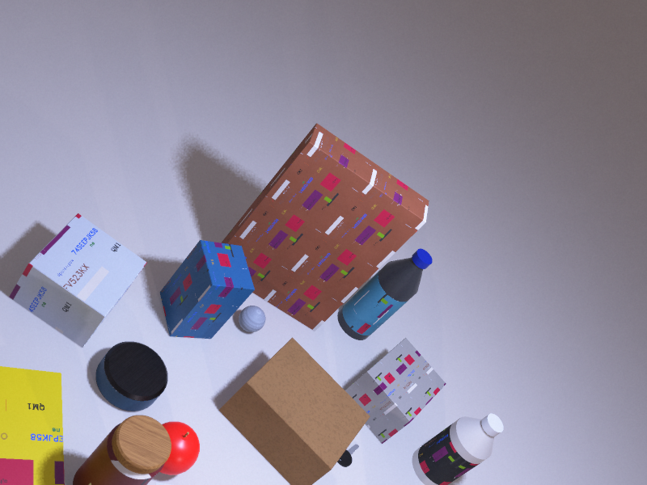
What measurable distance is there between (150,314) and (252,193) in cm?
37.2

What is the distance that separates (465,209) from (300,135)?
0.441 metres

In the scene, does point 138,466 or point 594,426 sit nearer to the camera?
point 138,466

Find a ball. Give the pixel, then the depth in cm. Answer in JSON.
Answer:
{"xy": [251, 318], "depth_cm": 118.1}

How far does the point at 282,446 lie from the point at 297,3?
1266 millimetres

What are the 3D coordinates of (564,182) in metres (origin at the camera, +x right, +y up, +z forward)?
(0.669, 0.167, 2.253)

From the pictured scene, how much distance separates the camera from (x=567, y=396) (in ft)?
5.222

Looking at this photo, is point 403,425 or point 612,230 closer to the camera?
point 403,425

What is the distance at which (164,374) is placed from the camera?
102.9 centimetres

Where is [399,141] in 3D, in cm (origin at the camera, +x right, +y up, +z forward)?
(17.5, 23.0, 185.1)

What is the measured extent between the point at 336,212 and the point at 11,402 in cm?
48.9

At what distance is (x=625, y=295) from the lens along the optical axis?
202.7 centimetres

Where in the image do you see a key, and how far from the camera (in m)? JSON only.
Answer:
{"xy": [347, 457], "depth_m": 1.162}

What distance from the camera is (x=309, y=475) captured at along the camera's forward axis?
3.461ft

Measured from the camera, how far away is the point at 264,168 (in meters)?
1.487

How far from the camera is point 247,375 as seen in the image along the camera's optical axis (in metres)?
1.154

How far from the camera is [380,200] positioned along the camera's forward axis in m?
1.118

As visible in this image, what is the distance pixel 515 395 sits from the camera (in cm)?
149.5

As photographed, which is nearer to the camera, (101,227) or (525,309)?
(101,227)
